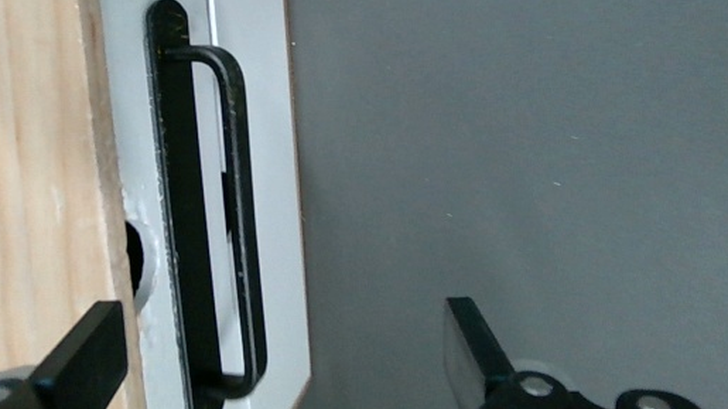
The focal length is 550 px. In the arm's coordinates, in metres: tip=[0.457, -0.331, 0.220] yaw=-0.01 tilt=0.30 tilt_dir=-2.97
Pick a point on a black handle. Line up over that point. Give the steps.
Black handle: pixel (173, 54)
Going straight down, the gripper lands at: (404, 169)
Error right in the image ≈ -0.073 m
Error up in the image ≈ 0.083 m
Image right, in the arm's axes = (cos(yaw), sin(yaw)) = (cos(-0.01), sin(-0.01)) = (1.000, -0.010)
Image up, in the arm's axes = (-sin(yaw), cos(yaw)) = (0.010, 1.000)
Move = error right × image right + error up × image up = -0.073 × (1.000, -0.010) + 0.083 × (0.010, 1.000) = (-0.072, 0.084) m
Target = tip + move = (0.457, -0.331) + (-0.072, 0.084) = (0.385, -0.247) m
Length of the move = √((-0.072)² + 0.084²) = 0.111 m
Lined up before the move (within 0.02 m)? 0.111 ≥ 0.02, so no
